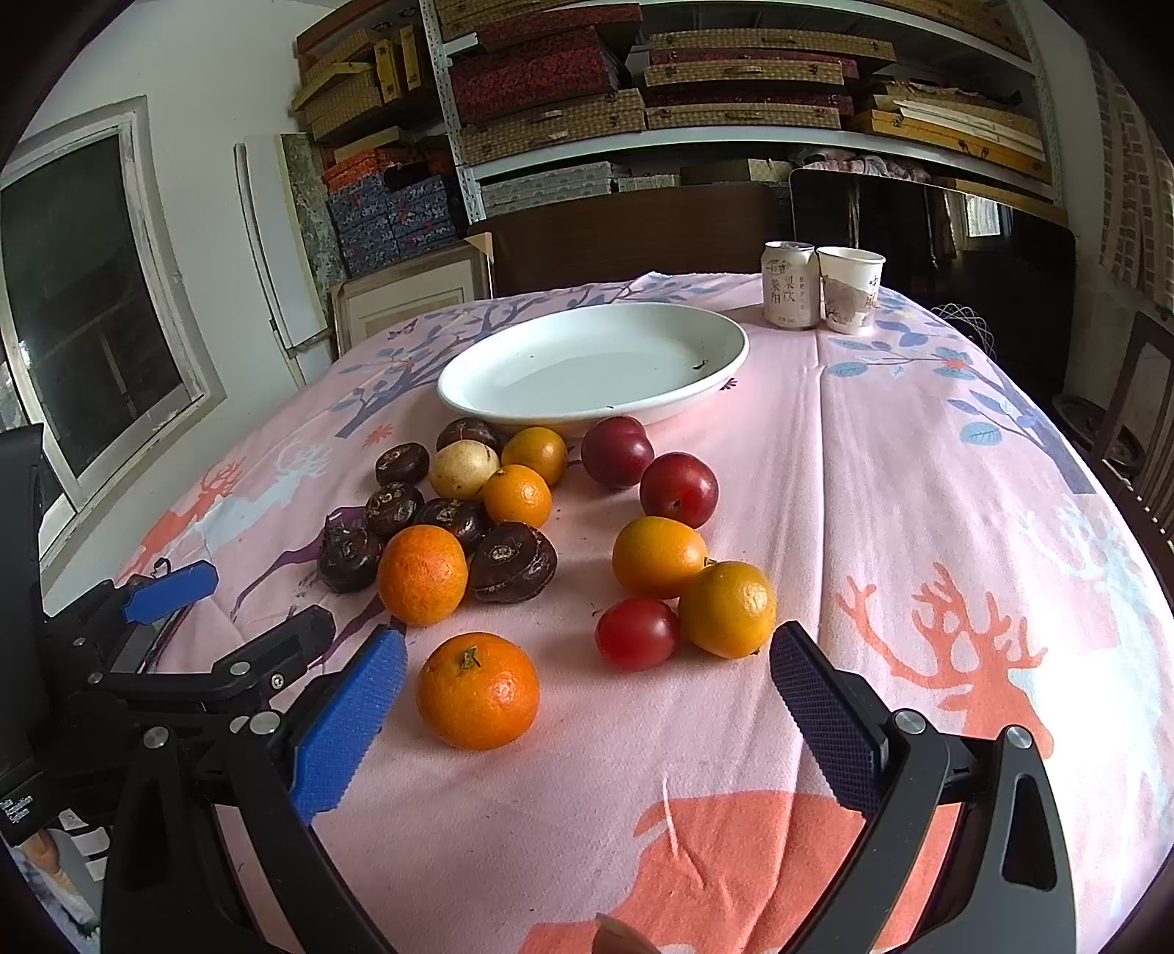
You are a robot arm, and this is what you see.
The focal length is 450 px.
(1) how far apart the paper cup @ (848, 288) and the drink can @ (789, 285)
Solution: Around 6.2 cm
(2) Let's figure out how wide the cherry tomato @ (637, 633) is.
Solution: Around 3.2 cm
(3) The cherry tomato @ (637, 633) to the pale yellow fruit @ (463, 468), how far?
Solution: Around 14.2 cm
